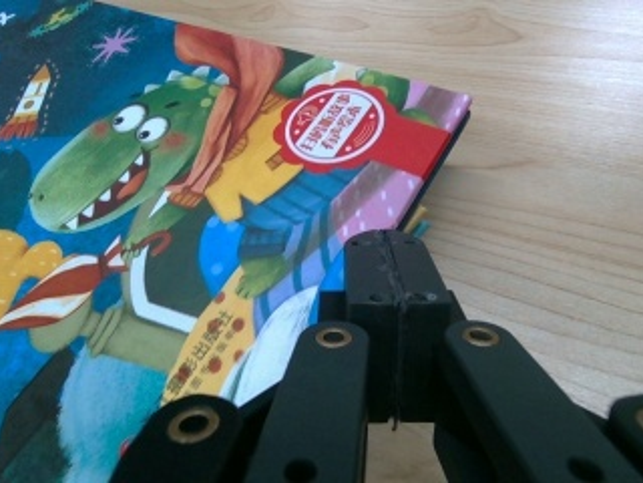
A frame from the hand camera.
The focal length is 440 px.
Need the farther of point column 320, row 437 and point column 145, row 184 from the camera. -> Point column 145, row 184
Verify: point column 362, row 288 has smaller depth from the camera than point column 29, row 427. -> Yes
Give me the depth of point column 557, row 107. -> 15.5 cm
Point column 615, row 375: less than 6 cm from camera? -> No
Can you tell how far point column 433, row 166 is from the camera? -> 13.3 cm
